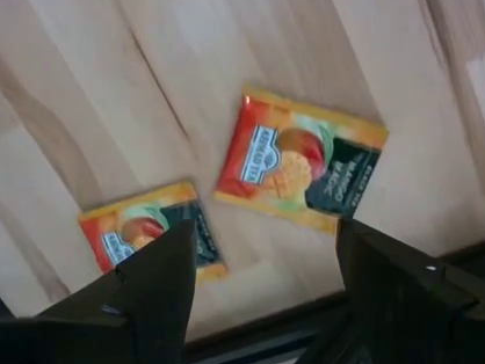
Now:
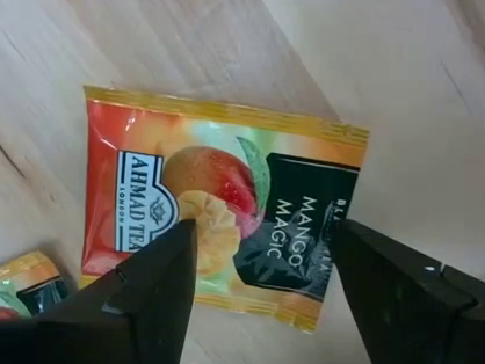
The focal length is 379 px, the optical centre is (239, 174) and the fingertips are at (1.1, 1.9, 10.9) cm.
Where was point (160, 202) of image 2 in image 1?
[271, 155]
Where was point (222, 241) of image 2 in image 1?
[300, 181]
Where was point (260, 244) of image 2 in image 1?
[321, 185]
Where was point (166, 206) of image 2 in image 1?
[274, 158]
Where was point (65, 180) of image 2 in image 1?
[215, 138]
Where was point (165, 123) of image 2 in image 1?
[283, 113]
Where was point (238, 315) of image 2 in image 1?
[300, 227]
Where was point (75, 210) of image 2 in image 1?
[217, 156]
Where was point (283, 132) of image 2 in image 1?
[344, 126]
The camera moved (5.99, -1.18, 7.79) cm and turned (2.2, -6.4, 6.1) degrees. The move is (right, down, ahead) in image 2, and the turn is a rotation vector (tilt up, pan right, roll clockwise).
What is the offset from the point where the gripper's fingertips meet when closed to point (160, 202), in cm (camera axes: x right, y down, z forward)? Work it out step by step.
Same point in image 1: (271, 155)
Lens distortion: small
Without the rotation = (271, 155) rotated by (-2.2, 6.4, -6.1) degrees = (313, 164)
Parallax in x = 313 - 160 = 153 px
Pixels from centre = 313 - 239 = 74 px
Depth = (focal length * move right - pixels from centre * move ahead) / parallax = (379 * 5.99 - 74 * 7.79) / 153 = (2270.21 - 576.46) / 153 = 1693.75 / 153 = 11.1 cm
Right of the camera = (x - centre x) * depth / focal length = (160 - 239) * 11.1 / 379 = -2.3 cm
Down from the camera = (y - centre y) * depth / focal length = (202 - 174) * 11.1 / 379 = 0.8 cm
From the fingertips = (right, down, depth) - fingertips = (-2.3, 0.8, 11.1) - (1.1, 1.9, 10.9) = (-3.4, -1.1, 0.2) cm
Between the fingers? maybe
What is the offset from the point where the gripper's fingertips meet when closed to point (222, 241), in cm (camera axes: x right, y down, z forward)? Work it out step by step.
Same point in image 1: (300, 181)
Lens distortion: small
Without the rotation = (300, 181) rotated by (-2.2, 6.4, -6.1) degrees = (346, 187)
Parallax in x = 346 - 222 = 124 px
Pixels from centre = 346 - 239 = 107 px
Depth = (focal length * move right - pixels from centre * move ahead) / parallax = (379 * 5.99 - 107 * 7.79) / 124 = (2270.21 - 833.53) / 124 = 1436.68 / 124 = 11.6 cm
Right of the camera = (x - centre x) * depth / focal length = (222 - 239) * 11.6 / 379 = -0.5 cm
Down from the camera = (y - centre y) * depth / focal length = (241 - 174) * 11.6 / 379 = 2.1 cm
From the fingertips = (right, down, depth) - fingertips = (-0.5, 2.1, 11.6) - (1.1, 1.9, 10.9) = (-1.6, 0.2, 0.7) cm
Between the fingers? maybe
